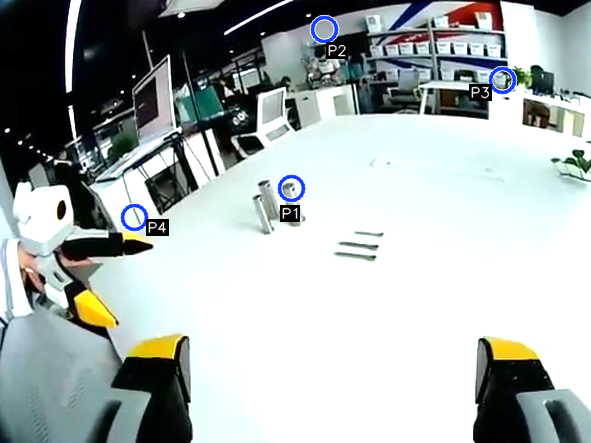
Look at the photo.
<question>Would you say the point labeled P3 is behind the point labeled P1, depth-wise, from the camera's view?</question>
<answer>yes</answer>
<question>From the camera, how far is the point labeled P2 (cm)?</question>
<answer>457.7</answer>
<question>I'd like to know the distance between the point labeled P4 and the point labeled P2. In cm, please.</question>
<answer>560.2</answer>
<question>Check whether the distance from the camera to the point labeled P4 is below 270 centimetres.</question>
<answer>yes</answer>
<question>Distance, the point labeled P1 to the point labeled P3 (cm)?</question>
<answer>560.6</answer>
